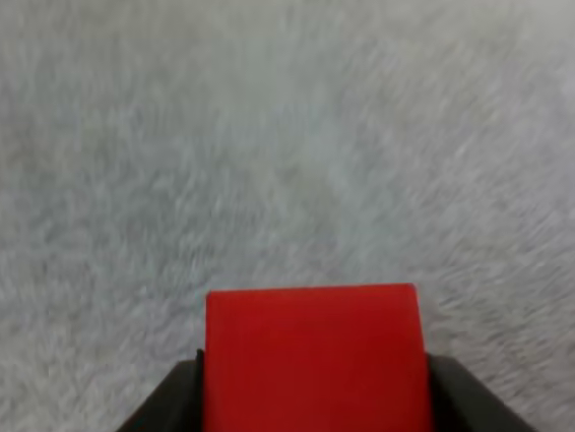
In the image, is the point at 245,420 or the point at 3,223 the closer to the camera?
the point at 245,420

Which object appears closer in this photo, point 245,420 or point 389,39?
point 245,420

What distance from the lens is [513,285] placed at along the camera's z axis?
0.634 feet

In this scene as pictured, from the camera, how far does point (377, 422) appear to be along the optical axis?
0.321ft

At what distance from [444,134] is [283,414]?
0.146 meters

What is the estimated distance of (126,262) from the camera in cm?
19.1

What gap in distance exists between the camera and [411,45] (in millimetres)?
238

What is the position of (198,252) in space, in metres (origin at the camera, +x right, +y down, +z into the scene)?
(-0.028, 0.012, 0.194)

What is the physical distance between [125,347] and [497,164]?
136 mm

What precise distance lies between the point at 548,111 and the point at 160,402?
0.613 ft

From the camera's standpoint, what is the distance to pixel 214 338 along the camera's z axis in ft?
0.344

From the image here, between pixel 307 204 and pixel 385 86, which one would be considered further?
pixel 385 86

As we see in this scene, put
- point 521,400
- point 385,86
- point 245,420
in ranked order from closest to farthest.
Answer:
point 245,420
point 521,400
point 385,86

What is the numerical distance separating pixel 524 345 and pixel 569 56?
11.8 centimetres

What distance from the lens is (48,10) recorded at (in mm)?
237

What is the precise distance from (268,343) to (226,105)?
0.133 m

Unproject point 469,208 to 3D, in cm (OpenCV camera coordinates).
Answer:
(6.0, -0.2, 20.5)

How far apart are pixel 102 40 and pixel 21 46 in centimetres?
2.9

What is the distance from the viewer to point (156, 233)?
196 mm

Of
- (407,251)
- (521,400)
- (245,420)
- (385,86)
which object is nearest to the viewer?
(245,420)

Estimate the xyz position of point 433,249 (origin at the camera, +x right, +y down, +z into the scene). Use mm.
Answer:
(47, 11, 198)

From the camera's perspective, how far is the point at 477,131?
220 mm

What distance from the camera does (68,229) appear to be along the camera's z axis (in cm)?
19.5
